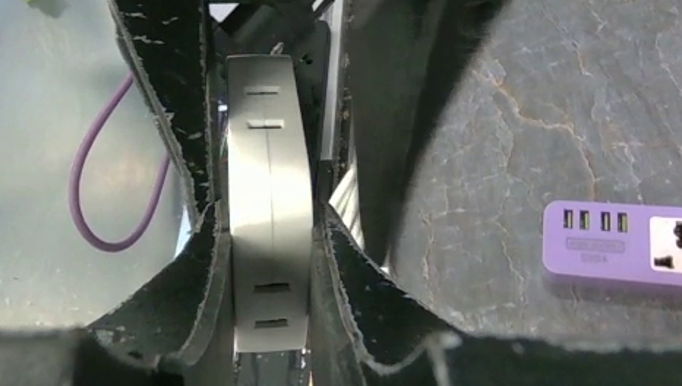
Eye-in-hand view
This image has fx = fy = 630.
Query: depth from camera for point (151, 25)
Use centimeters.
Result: roughly 11.5 centimeters
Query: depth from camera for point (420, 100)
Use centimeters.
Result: roughly 14.4 centimeters
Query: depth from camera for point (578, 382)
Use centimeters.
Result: roughly 3.5 centimeters
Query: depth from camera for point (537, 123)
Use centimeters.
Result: roughly 49.7 centimeters
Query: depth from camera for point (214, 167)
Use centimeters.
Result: roughly 14.5 centimeters
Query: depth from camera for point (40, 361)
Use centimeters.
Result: roughly 3.4 centimeters
